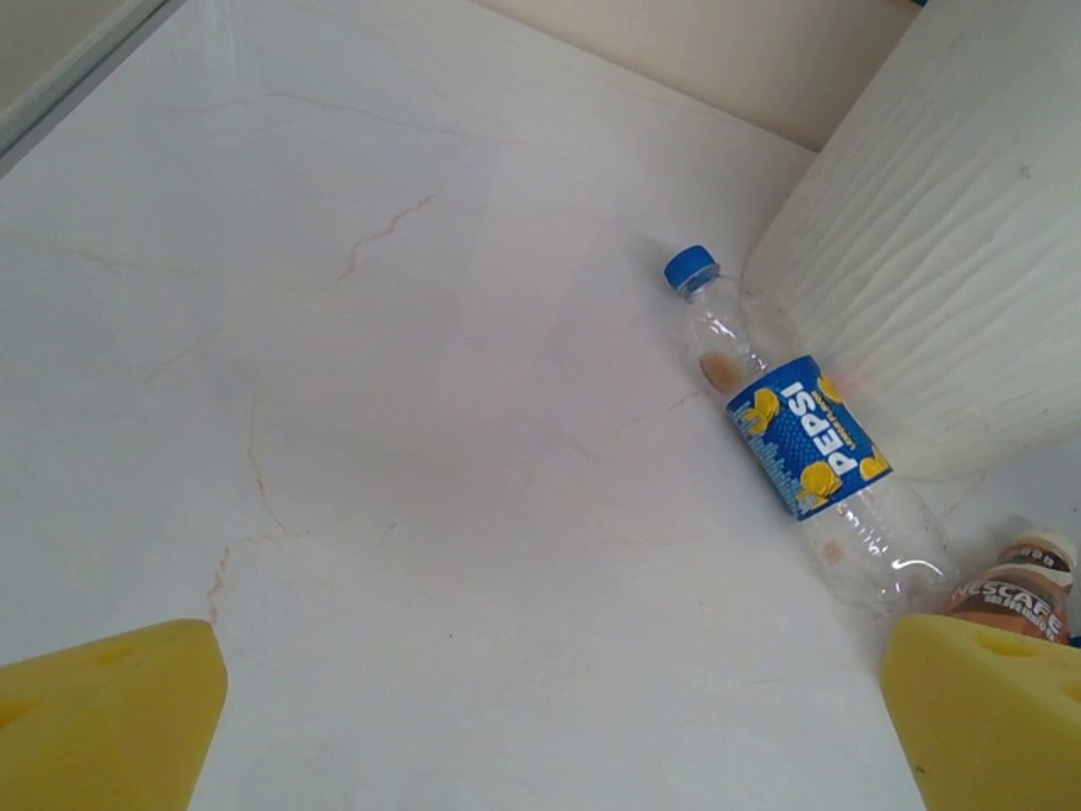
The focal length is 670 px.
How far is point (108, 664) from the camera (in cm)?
7.7
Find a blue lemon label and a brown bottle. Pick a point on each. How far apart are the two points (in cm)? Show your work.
Blue lemon label: at (816, 455), depth ~ 34.6 cm
Brown bottle: at (1019, 595), depth ~ 34.2 cm
Offset across the image ~ 12.8 cm
Depth offset = 34.6 - 34.2 = 0.4 cm
Distance = sqrt(offset across the image**2 + depth offset**2) = sqrt(12.8**2 + 0.4**2) = 12.8 cm
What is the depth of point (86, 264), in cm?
33.6
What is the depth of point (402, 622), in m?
0.30
